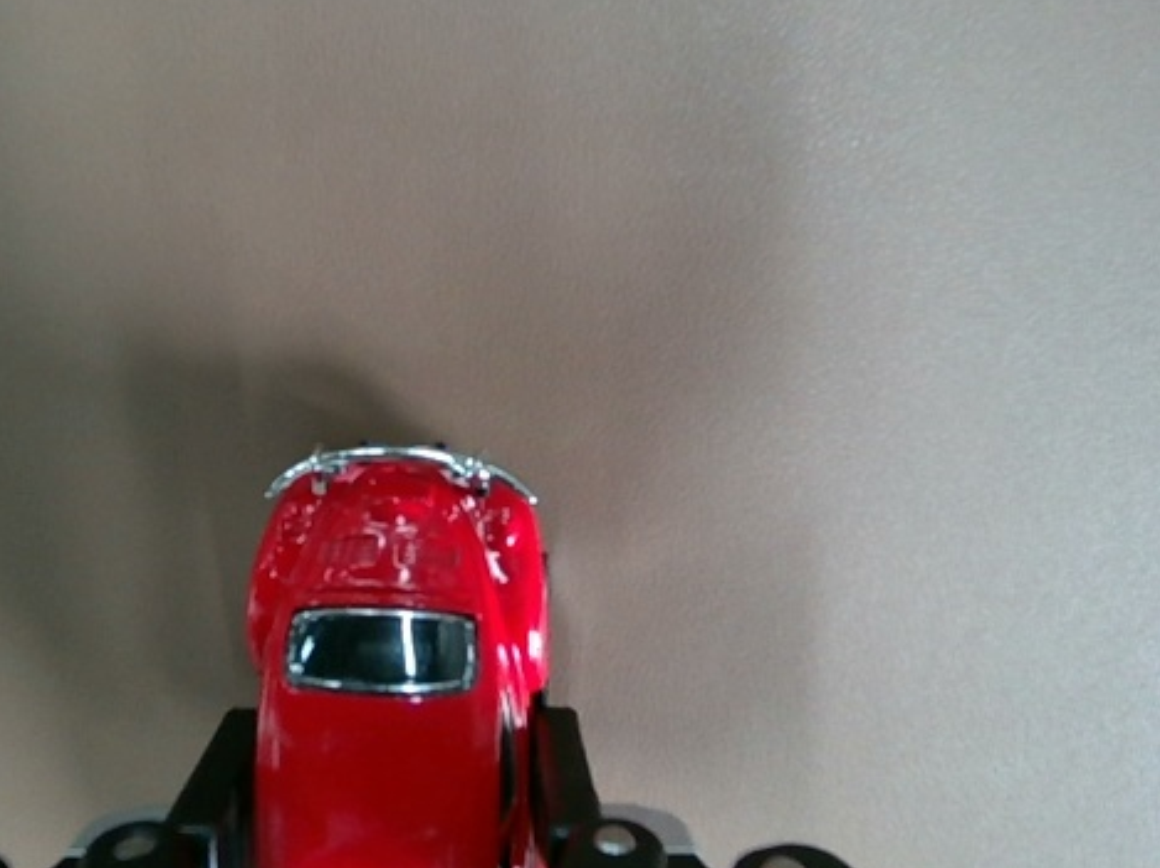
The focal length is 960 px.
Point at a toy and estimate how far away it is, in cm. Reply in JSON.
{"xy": [389, 634], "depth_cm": 12.3}
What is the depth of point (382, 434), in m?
0.16
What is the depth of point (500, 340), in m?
0.15
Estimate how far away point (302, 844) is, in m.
0.12
